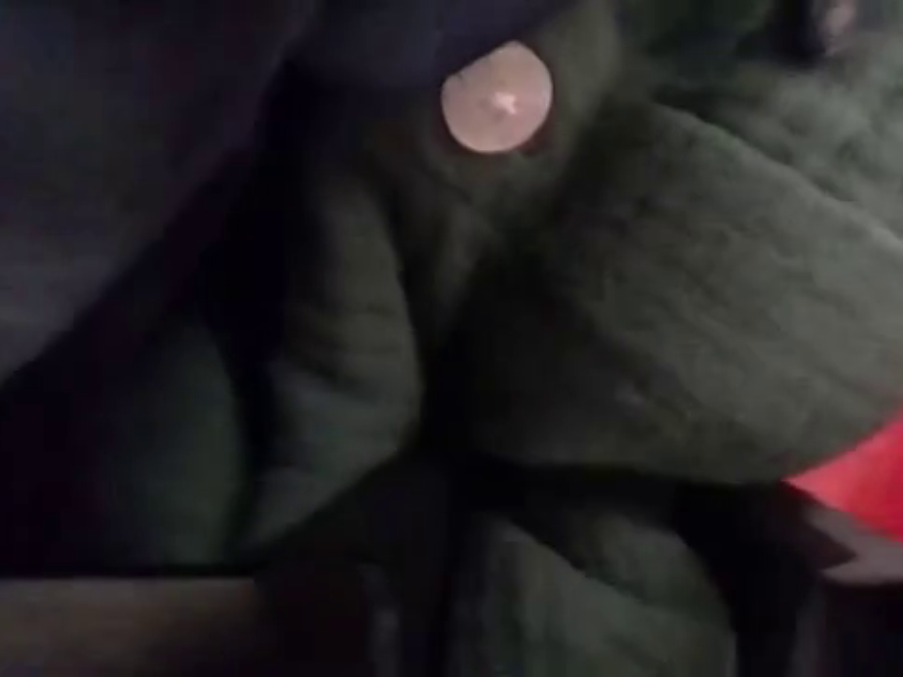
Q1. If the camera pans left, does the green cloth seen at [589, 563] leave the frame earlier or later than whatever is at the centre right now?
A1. Earlier.

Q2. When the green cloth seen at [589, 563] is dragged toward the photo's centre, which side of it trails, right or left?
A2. Right.

